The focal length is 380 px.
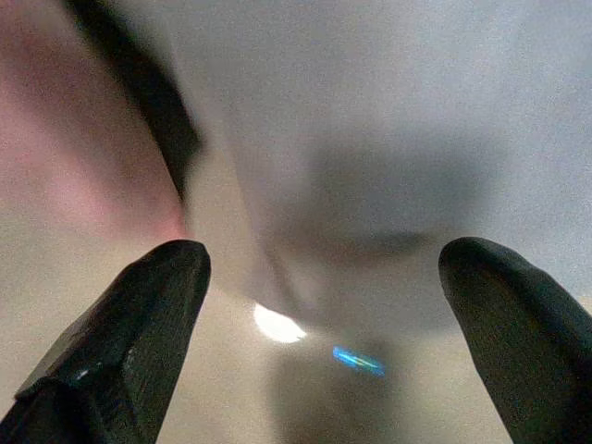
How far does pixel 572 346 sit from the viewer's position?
6.0 centimetres

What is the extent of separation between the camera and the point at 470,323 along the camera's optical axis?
90mm

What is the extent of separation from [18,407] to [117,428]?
15 mm

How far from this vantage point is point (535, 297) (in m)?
0.069

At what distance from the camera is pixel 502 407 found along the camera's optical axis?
0.252 feet

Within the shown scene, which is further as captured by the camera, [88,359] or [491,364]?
[491,364]

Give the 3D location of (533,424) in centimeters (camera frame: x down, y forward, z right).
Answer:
(3.6, 6.8, 4.3)

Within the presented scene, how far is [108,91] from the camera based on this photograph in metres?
0.254

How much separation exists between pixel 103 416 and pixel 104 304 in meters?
0.018

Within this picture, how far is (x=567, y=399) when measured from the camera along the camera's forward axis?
0.060 m

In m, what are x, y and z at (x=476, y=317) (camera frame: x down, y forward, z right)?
(0.022, 0.087, 0.042)

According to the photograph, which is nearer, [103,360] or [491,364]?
[103,360]

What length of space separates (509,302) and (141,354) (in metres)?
0.069

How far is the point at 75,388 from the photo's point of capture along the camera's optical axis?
0.181ft

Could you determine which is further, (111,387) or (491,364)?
(491,364)

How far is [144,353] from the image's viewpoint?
0.212ft

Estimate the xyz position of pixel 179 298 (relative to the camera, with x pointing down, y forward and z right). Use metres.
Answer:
(0.016, 0.080, -0.025)

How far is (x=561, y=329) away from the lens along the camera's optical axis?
0.063 meters

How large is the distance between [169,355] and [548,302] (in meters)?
0.073
